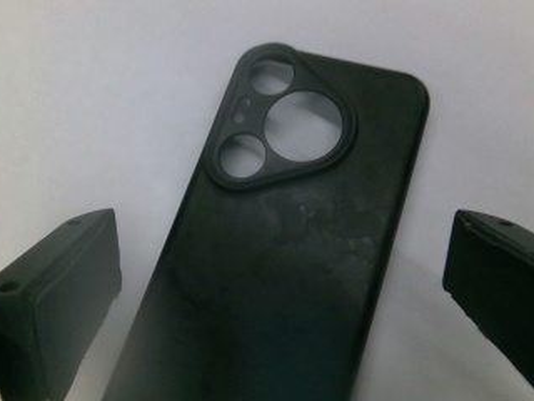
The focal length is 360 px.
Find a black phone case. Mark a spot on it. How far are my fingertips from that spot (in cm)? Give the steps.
Where the fingertips would meet: at (276, 221), depth: about 11.2 cm
Black phone case: at (249, 329), depth: about 12.3 cm
Forward = object depth - fingertip depth = 12.3 - 11.2 = 1.1 cm
Right of the fingertips: about -0.8 cm
Down from the fingertips: about 3.8 cm
Straight-line distance = sqrt(forward^2 + right^2 + down^2) = sqrt(1.1^2 + (-0.8)^2 + 3.8^2) = 4.0 cm
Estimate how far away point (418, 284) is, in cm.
12.9
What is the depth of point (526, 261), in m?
0.068
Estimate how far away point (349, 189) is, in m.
0.130
